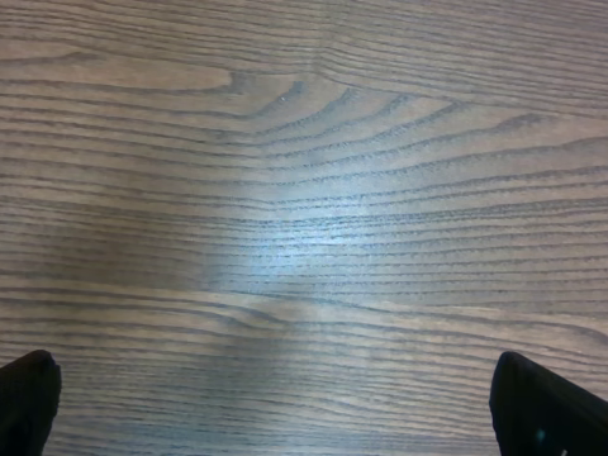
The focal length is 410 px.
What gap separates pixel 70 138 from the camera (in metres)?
0.211

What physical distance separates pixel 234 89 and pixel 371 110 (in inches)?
3.14

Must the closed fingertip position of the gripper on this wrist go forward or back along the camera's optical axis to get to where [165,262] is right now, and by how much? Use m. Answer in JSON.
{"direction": "forward", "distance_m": 0.121}

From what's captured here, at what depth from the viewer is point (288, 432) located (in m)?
0.222

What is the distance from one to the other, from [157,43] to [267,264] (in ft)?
0.450

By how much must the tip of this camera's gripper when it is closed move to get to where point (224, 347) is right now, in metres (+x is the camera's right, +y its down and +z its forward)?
(-0.034, 0.030, 0.124)

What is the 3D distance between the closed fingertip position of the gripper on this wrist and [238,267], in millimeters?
131

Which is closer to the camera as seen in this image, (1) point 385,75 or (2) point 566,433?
(2) point 566,433

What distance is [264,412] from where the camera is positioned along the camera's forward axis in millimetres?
220

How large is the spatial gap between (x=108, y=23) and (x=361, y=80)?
0.146m

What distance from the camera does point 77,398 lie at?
0.665 feet

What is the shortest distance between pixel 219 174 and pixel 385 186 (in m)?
0.095

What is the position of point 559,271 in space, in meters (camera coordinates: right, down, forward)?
(0.152, 0.026, 0.258)

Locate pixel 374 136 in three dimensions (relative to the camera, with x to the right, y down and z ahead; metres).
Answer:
(0.040, -0.053, 0.242)

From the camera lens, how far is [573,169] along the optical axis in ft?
0.867

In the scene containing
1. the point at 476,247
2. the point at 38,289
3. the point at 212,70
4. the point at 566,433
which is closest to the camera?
the point at 566,433

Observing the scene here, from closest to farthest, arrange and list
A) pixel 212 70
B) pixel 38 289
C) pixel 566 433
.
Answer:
pixel 566 433 → pixel 38 289 → pixel 212 70

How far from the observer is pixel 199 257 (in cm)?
21.9

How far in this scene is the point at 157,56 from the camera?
0.222 metres

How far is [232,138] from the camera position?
0.744 feet

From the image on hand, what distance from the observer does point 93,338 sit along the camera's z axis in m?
0.206

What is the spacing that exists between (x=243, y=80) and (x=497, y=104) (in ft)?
0.502

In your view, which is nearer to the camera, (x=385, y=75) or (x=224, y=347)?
(x=224, y=347)

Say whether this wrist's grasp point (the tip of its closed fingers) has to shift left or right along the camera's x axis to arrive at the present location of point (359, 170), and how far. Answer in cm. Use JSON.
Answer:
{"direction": "right", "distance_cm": 4.0}

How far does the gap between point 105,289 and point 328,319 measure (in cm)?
12.1

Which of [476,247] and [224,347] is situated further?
[476,247]

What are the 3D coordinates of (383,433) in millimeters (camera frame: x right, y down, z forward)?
(43, 114, 231)
